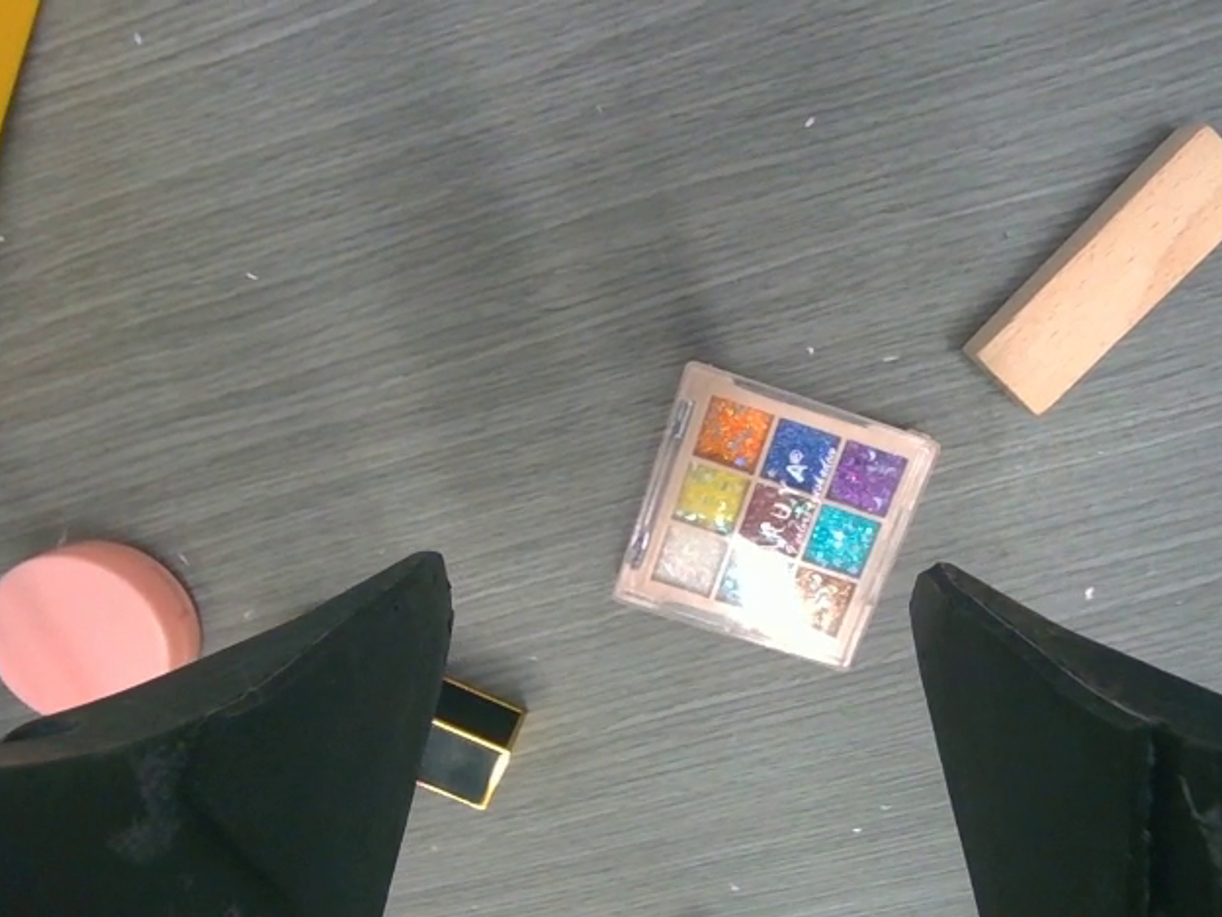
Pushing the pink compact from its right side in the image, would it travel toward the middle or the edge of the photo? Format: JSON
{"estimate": "the edge"}

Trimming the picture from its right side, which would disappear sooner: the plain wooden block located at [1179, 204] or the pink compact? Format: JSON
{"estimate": "the plain wooden block"}

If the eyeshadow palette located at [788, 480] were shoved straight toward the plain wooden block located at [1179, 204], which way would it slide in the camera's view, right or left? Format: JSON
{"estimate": "right"}

